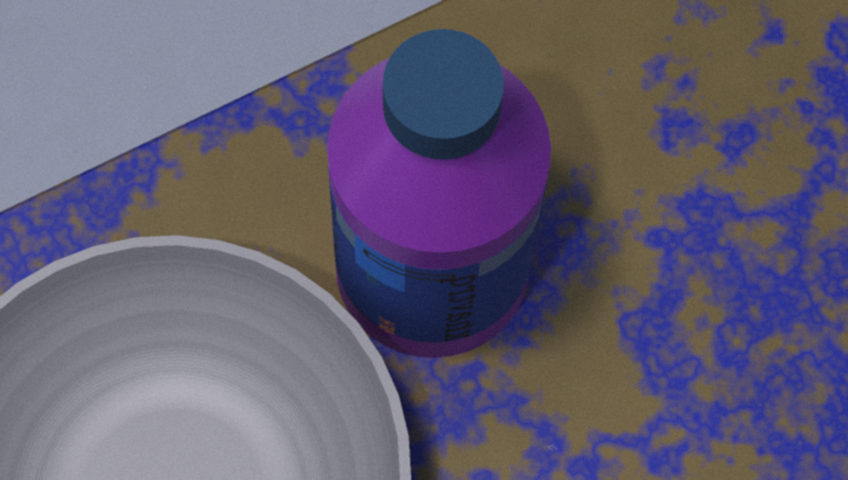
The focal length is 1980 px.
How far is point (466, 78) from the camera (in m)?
0.492
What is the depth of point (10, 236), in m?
0.613
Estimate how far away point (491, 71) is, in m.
0.492
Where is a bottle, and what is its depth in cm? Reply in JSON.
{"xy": [436, 194], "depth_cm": 50.7}
